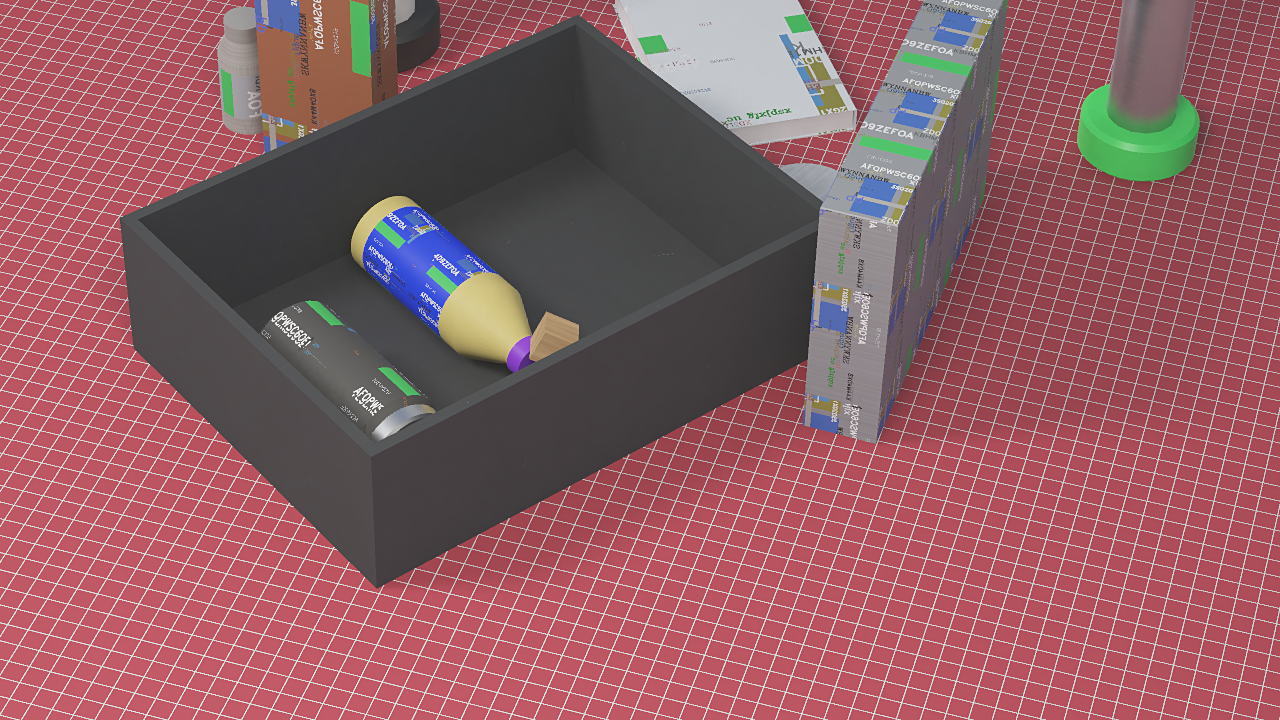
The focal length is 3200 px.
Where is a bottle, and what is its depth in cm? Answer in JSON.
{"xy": [443, 283], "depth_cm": 225.3}
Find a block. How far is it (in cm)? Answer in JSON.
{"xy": [552, 336], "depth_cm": 219.2}
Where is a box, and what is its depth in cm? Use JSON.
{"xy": [901, 214], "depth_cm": 210.4}
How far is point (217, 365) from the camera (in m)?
2.17
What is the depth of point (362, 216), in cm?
234.8
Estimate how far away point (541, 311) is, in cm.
231.8
